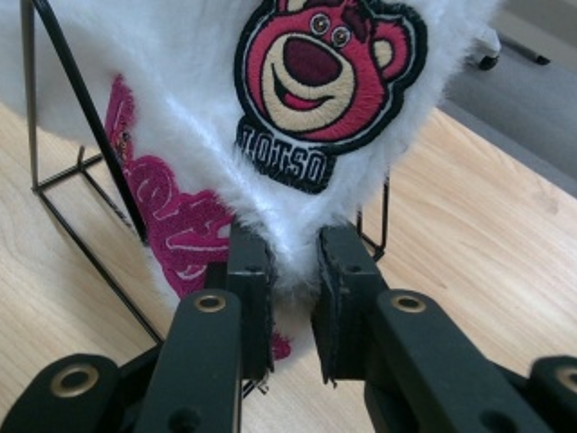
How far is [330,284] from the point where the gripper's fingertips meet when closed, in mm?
30

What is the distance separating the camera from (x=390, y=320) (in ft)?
0.221

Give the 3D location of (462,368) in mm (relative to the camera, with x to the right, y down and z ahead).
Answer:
(24, 21, 56)

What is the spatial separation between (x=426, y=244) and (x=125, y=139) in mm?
253

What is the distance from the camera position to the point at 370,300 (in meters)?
0.079

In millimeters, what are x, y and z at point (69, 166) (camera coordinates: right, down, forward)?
(-157, -36, 266)

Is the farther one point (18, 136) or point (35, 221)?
point (18, 136)

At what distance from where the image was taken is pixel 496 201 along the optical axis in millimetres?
353

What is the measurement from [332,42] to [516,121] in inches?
65.83

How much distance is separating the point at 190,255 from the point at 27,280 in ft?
0.558

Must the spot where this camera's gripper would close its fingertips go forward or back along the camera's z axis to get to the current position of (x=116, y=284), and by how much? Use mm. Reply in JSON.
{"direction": "forward", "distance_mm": 115}

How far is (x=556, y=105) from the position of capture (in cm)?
163.5

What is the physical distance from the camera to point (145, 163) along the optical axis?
106 mm

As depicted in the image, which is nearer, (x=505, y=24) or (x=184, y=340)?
(x=184, y=340)

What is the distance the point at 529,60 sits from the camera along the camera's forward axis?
179.7cm

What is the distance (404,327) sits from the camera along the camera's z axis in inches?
2.56

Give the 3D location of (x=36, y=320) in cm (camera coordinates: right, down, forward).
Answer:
(-14.2, 5.9, 20.7)

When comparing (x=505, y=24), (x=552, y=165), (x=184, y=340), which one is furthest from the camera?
(x=552, y=165)

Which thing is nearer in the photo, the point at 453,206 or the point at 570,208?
the point at 453,206

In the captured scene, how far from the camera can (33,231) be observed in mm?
234

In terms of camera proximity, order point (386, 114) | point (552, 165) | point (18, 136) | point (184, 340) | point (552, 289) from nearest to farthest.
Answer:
point (184, 340)
point (386, 114)
point (18, 136)
point (552, 289)
point (552, 165)

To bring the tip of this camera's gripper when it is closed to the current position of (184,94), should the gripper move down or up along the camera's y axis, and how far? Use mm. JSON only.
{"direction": "up", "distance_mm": 38}

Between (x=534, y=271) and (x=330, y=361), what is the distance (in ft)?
0.970

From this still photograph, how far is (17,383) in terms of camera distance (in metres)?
0.188

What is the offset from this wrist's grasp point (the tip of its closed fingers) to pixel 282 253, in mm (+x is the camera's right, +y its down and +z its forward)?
(0, 0, -19)

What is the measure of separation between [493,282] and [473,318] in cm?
3.9

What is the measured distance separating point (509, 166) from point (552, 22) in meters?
0.984
